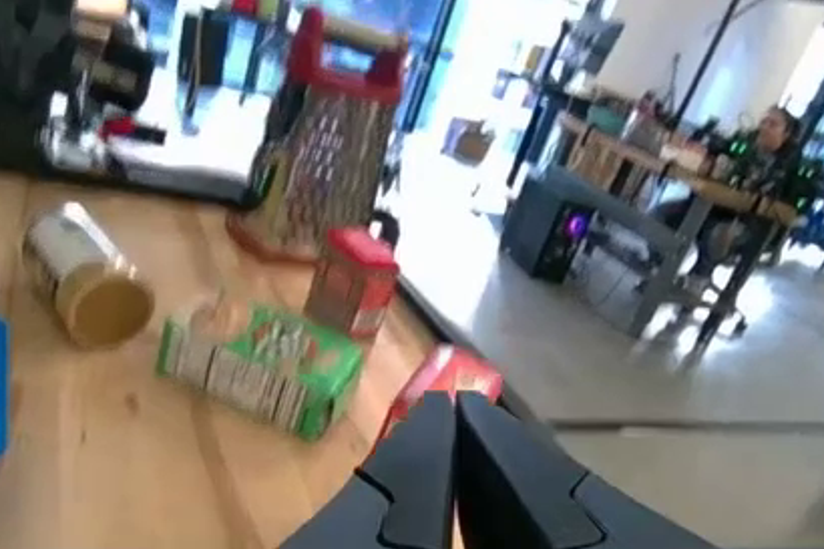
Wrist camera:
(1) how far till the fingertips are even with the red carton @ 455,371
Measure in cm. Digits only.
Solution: 18.3
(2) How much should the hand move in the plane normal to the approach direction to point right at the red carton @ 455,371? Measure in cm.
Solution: right by 1.2, then down by 7.8
